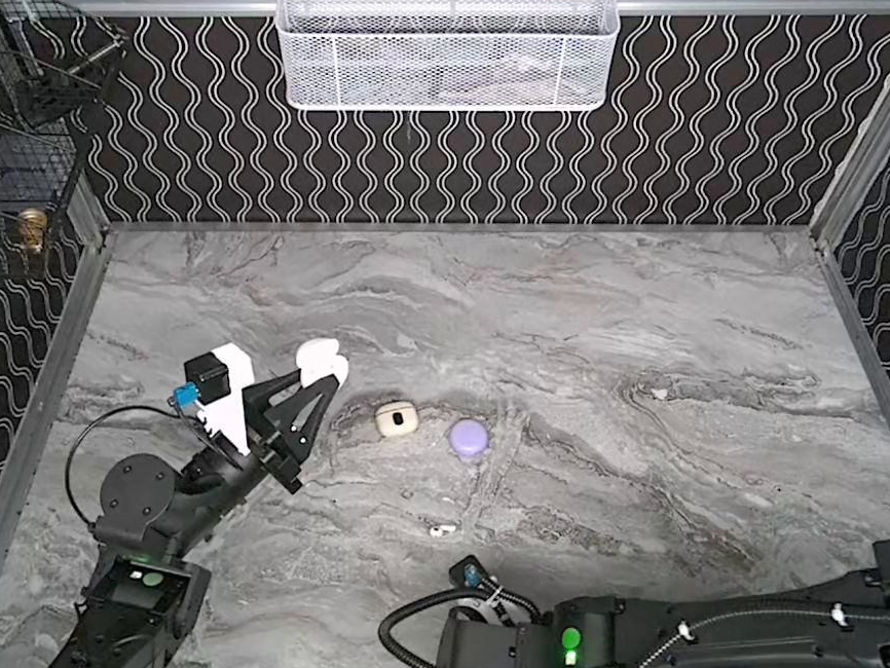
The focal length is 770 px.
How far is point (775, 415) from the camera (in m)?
1.020
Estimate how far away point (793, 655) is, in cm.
47.2
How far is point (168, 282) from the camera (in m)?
1.162
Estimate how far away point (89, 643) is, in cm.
56.2
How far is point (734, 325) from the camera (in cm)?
111.6
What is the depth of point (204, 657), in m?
0.831
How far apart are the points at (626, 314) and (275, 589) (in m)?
0.614
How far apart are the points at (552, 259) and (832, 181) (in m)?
0.450
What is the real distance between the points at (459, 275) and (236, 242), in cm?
35.8
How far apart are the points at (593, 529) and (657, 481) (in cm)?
11.1
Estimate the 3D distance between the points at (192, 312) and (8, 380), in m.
0.255
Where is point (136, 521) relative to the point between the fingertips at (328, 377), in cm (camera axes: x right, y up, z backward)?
-12.5, -9.4, 15.2
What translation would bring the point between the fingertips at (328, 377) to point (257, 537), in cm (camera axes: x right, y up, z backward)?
-10.8, -20.8, -19.2
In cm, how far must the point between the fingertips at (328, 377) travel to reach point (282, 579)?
30.4
